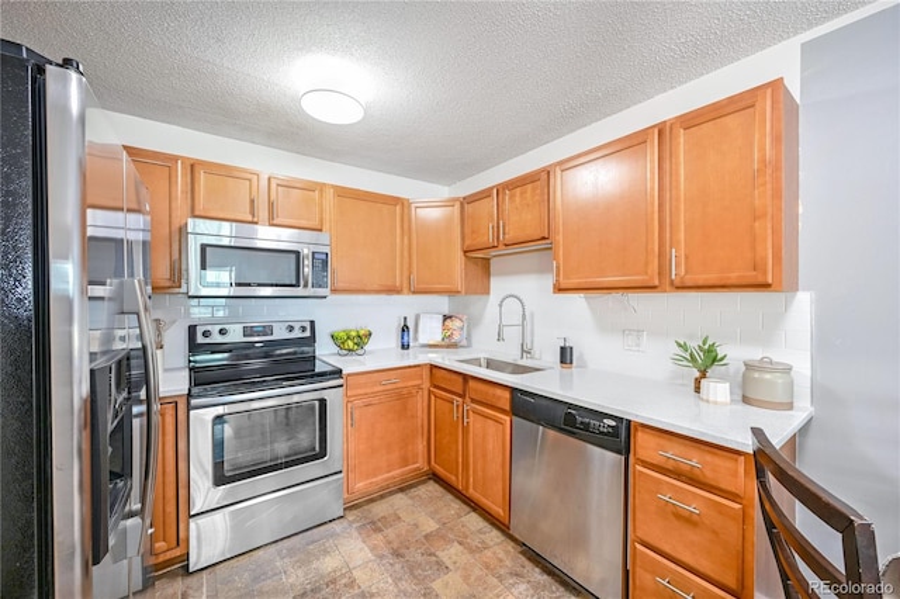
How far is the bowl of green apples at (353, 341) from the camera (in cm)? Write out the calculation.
Edge pixels: (330, 335), (371, 335)
Actual size ≈ 31.7 cm
Apparent size = 371 - 330 = 41 px
Focal length ≈ 370 px
Distance from the camera = focal length * actual size / apparent size = 370 * 31.7 / 41 = 286.1 cm
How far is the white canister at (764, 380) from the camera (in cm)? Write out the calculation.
Edge pixels: (768, 357), (768, 409)
Actual size ≈ 20.9 cm
Apparent size = 409 - 357 = 52 px
Distance from the camera = focal length * actual size / apparent size = 370 * 20.9 / 52 = 148.7 cm
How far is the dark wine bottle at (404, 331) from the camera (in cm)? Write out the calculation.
Edge pixels: (404, 316), (405, 350)
Actual size ≈ 29.0 cm
Apparent size = sqrt((405 - 404)^2 + (350 - 316)^2) = 34 px
Distance from the camera = focal length * actual size / apparent size = 370 * 29.0 / 34 = 315.6 cm
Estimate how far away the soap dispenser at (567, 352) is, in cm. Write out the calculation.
Edge pixels: (566, 337), (566, 368)
Actual size ≈ 19.3 cm
Apparent size = 368 - 337 = 31 px
Distance from the camera = focal length * actual size / apparent size = 370 * 19.3 / 31 = 230.4 cm
